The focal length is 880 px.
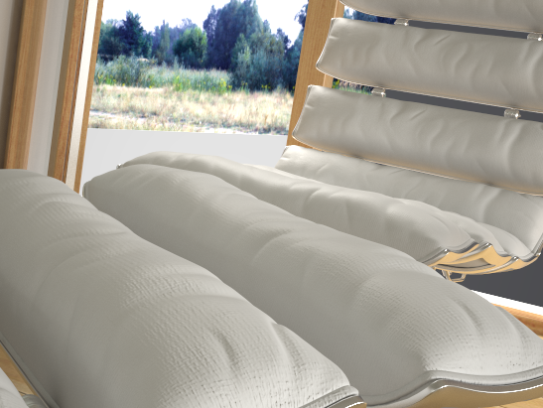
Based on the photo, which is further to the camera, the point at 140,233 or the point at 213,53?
the point at 213,53

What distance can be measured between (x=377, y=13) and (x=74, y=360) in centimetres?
150

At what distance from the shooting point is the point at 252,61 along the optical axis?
23.5 metres

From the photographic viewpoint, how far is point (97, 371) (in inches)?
19.1

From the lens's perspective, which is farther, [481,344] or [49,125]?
[49,125]

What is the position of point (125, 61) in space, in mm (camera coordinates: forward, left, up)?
(19895, 3345, 3275)

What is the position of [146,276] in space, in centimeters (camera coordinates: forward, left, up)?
(53, 8, -4)

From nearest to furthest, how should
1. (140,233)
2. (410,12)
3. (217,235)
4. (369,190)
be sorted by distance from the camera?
(217,235)
(140,233)
(369,190)
(410,12)

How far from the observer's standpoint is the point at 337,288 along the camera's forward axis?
593 millimetres

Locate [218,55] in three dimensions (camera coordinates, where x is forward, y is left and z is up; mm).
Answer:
(22402, 1352, 3825)

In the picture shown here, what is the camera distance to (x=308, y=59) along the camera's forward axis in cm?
234

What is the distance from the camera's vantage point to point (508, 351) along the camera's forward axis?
0.54 m

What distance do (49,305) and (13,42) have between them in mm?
2273

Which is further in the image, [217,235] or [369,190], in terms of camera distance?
[369,190]

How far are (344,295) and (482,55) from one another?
3.90 feet

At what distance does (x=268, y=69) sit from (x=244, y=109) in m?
1.39

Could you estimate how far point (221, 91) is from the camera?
22823 mm

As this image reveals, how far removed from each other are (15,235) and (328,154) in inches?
44.5

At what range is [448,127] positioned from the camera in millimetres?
1659

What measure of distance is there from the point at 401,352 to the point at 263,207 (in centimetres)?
27

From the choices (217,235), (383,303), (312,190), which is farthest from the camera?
(312,190)

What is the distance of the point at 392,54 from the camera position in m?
1.76

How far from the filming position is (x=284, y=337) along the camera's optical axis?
49 centimetres
